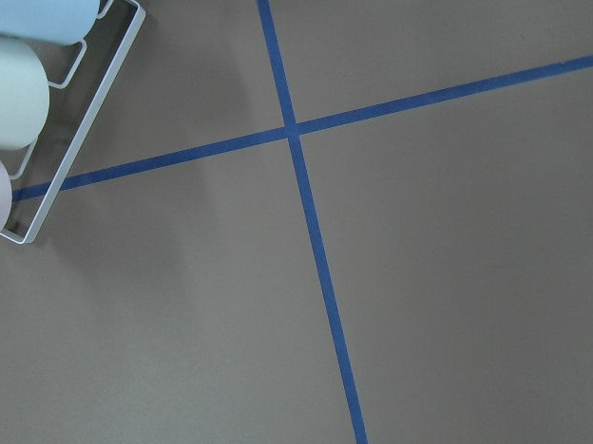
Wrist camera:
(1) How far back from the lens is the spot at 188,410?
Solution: Around 39 centimetres.
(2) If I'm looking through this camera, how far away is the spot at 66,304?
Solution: Around 39 centimetres.
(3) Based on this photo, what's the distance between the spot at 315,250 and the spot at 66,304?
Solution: Around 23 centimetres.
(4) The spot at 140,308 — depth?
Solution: Around 39 centimetres.
